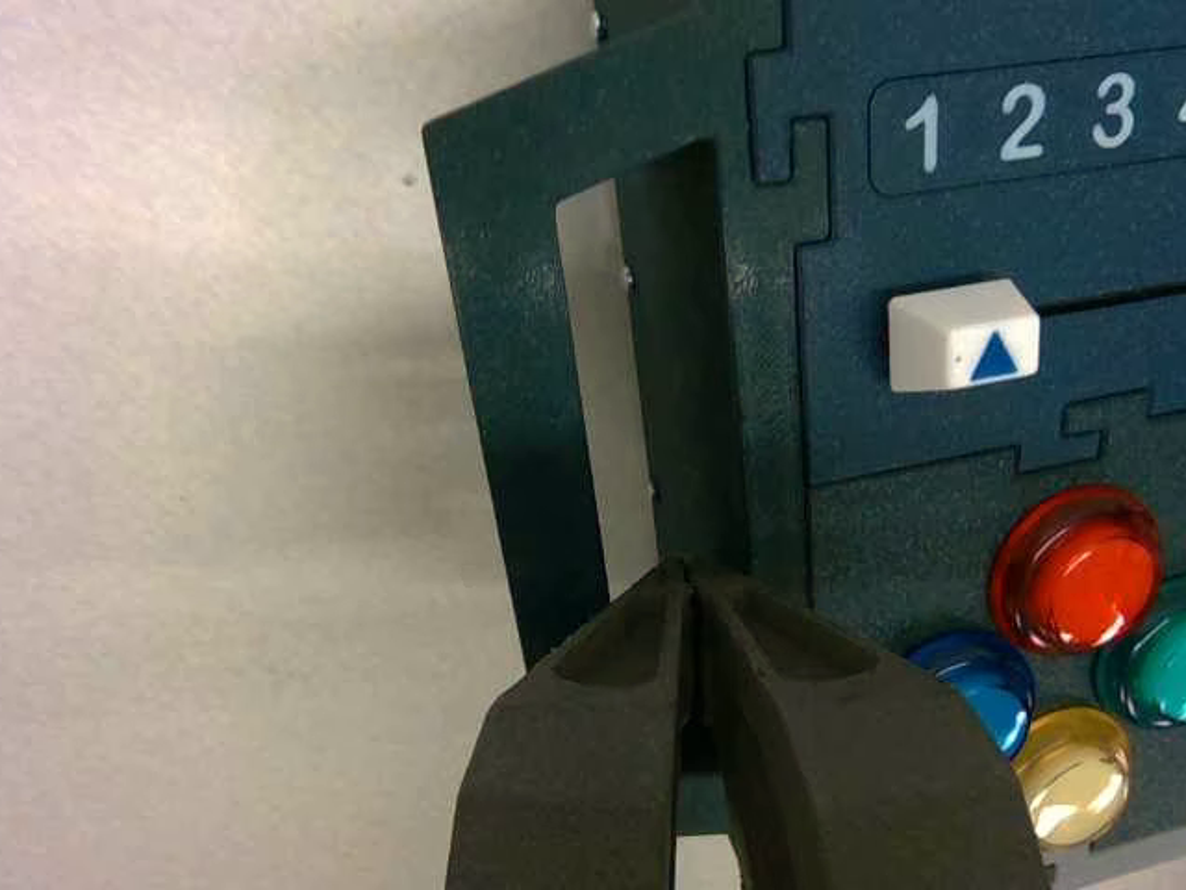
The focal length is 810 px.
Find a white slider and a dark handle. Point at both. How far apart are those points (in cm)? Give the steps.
White slider: at (962, 338), depth ≈ 10.8 cm
Dark handle: at (530, 466), depth ≈ 11.6 cm
Gap in the image plane ≈ 6.2 cm
Depth gap = 11.6 − 10.8 = 0.8 cm
Straight-line distance = √(gap in the image plane² + depth gap²) = √(6.2² + 0.8²) = 6.3 cm
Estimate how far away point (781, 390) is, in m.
0.118
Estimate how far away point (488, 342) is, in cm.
11.0
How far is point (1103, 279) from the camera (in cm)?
12.2
